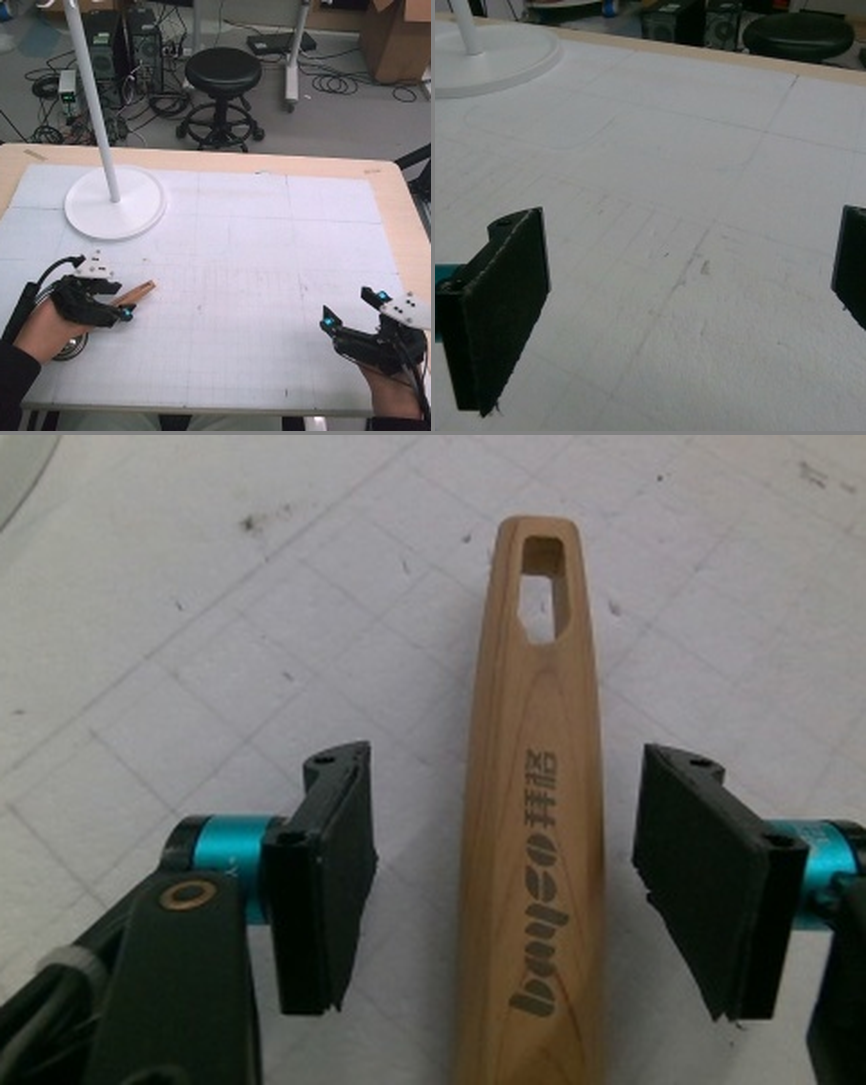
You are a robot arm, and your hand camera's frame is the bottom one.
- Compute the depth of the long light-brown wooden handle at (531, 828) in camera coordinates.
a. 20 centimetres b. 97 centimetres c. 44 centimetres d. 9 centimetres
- d. 9 centimetres
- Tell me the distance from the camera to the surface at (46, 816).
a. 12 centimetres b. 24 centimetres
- a. 12 centimetres
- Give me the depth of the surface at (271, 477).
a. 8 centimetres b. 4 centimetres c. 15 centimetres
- c. 15 centimetres
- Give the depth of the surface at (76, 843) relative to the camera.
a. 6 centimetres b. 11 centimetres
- b. 11 centimetres
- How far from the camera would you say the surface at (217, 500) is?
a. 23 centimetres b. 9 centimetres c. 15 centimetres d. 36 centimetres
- c. 15 centimetres
